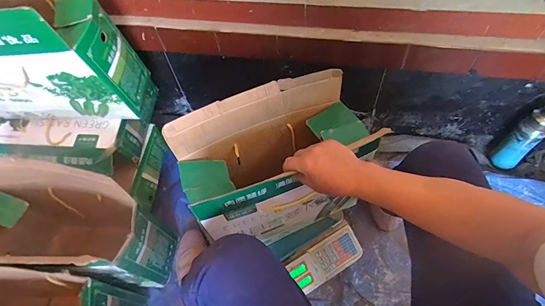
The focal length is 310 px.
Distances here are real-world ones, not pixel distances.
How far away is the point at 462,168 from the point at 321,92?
28.3 cm

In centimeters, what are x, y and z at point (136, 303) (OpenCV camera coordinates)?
(-31.6, 35.2, 74.1)

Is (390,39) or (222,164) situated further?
(390,39)

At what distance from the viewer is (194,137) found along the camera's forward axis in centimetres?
57.7

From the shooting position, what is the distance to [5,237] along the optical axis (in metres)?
0.788

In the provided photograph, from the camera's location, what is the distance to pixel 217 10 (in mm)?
715

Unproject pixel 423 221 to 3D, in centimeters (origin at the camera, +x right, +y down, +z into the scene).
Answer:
(19.6, 8.9, 39.7)

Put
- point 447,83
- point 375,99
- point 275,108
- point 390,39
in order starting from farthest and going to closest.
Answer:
1. point 375,99
2. point 447,83
3. point 390,39
4. point 275,108

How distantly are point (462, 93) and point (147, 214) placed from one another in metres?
0.910

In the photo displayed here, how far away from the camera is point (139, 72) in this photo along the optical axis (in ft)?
2.529

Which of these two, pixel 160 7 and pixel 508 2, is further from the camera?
pixel 160 7

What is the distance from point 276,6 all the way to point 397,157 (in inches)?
22.24

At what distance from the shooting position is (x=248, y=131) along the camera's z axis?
0.638m

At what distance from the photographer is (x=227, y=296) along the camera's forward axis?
16.13 inches

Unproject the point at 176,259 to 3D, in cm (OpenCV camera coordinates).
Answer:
(-25.1, 27.9, 82.9)

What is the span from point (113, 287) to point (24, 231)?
345 mm

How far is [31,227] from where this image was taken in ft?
2.718

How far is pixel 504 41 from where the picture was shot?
0.632m

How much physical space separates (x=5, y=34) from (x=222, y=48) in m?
0.395

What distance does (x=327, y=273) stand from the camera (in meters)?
0.775

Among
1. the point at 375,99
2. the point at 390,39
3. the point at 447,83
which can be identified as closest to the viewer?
the point at 390,39

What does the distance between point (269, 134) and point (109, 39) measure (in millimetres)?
369
